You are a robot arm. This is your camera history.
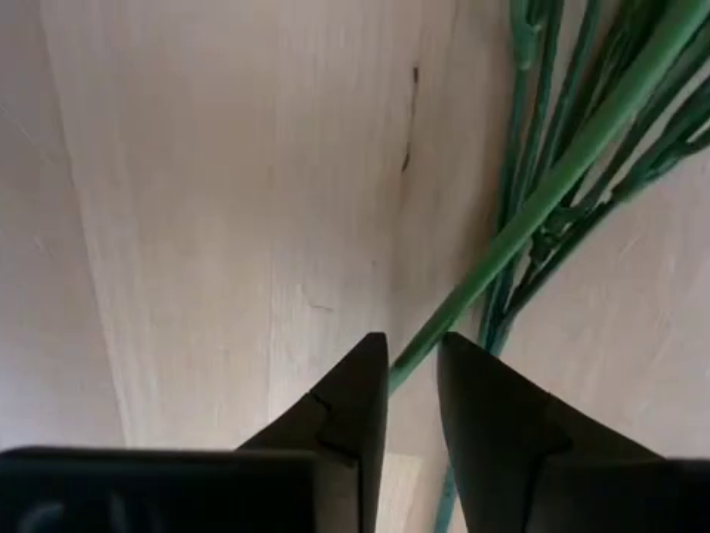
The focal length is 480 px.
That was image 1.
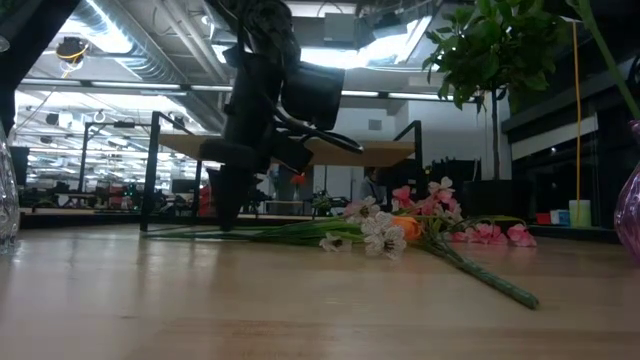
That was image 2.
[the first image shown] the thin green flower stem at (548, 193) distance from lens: 89 mm.
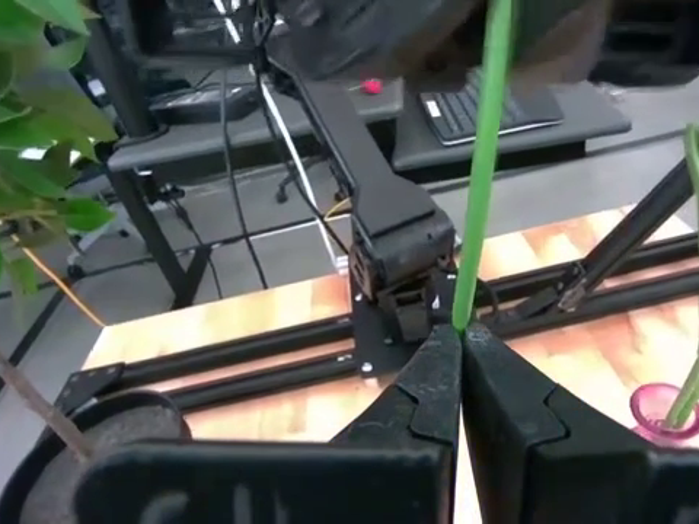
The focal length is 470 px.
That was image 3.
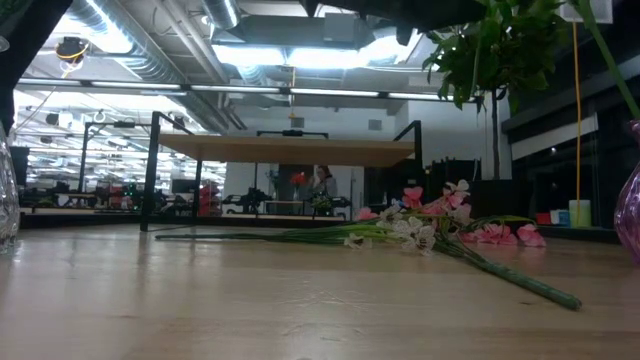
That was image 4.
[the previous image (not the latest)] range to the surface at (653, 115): 2460 mm.
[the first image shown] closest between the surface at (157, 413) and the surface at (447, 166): The surface at (447, 166).
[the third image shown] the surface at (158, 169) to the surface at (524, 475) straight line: 803 mm.
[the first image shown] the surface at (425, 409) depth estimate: 126 mm.
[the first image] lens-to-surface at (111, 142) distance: 99 mm.
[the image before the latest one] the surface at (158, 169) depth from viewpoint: 774 mm.
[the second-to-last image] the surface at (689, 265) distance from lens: 457 mm.
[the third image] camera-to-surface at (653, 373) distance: 382 mm.
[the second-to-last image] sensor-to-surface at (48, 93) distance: 227 mm.
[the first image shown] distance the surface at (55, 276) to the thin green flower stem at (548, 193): 115 mm.
